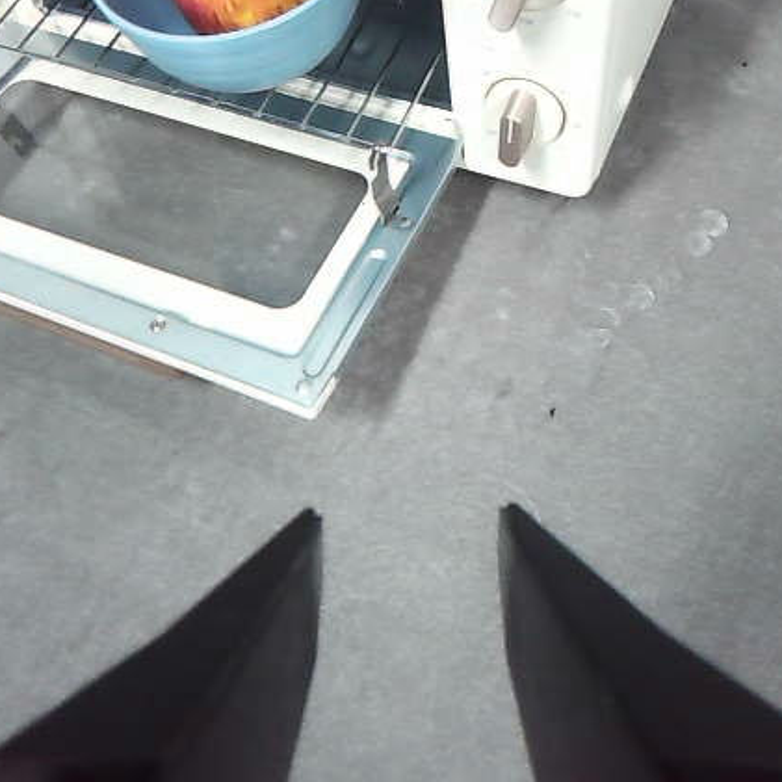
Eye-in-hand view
In order to align with the oven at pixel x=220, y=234, should the arm translate left or right? Answer: I'd say left.
After a 50 cm push forward along its pointing axis, is the end effector still shy of the oven? True or false? Answer: false
Current distance from fingertips to the blue bowl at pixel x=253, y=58 in cm? Round it. Answer: Estimated at 27 cm.
